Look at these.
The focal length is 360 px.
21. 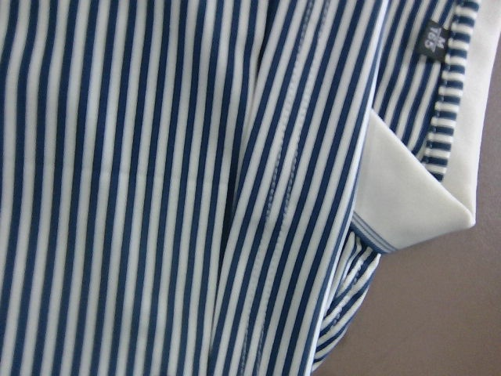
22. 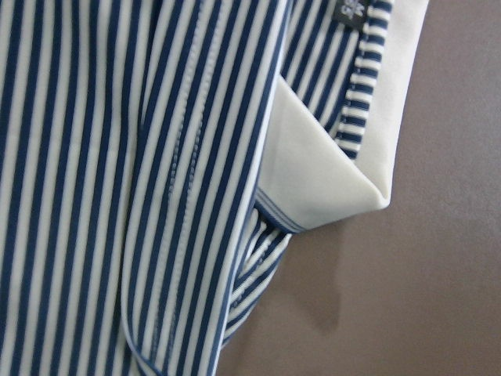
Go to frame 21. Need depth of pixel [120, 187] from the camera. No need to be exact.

approx. 13 cm

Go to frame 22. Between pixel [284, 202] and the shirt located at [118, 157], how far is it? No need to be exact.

approx. 6 cm

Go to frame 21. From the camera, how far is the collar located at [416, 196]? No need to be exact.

approx. 15 cm

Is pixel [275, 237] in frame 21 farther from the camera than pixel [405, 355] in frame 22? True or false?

false

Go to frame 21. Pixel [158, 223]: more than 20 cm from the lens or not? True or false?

false

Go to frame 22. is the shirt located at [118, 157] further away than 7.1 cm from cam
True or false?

true

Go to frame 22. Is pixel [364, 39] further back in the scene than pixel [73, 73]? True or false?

true

